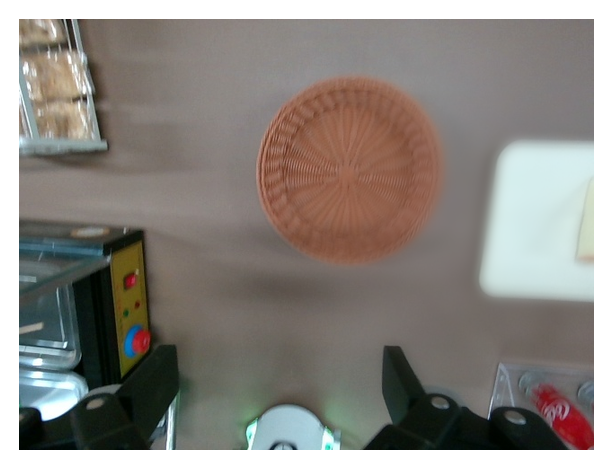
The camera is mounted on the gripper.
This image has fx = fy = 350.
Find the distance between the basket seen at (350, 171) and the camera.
around 23.3 in
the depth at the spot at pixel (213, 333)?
around 28.0 in
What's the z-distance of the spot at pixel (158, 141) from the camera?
around 24.5 in
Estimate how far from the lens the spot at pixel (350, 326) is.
around 26.7 in
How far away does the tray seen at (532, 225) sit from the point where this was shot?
around 23.3 in
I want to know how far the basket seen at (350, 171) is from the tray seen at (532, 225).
around 12.8 in
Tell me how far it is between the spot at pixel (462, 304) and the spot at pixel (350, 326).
around 8.4 in
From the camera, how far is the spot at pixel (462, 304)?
around 25.3 in
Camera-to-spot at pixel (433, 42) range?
around 21.3 in
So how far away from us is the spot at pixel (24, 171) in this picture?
around 26.1 in
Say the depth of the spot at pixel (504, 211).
around 23.3 in
